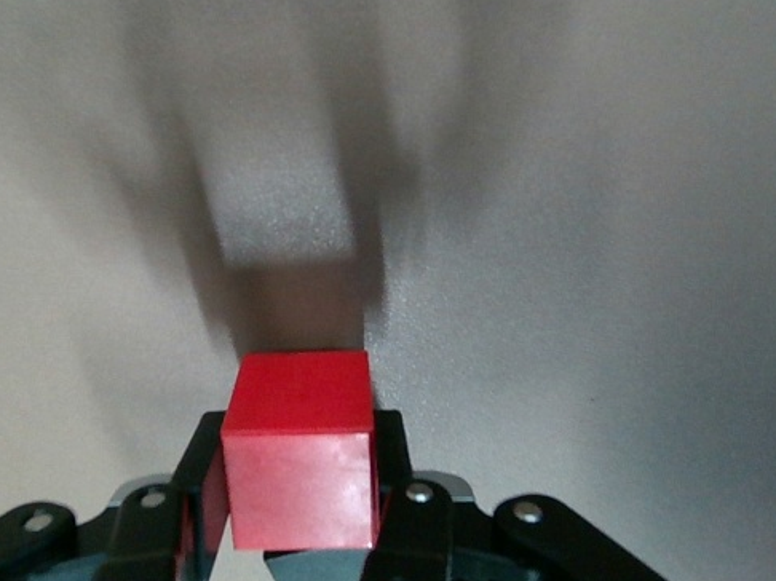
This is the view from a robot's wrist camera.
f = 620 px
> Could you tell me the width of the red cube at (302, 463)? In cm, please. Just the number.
3.4
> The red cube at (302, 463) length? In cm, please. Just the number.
4.8
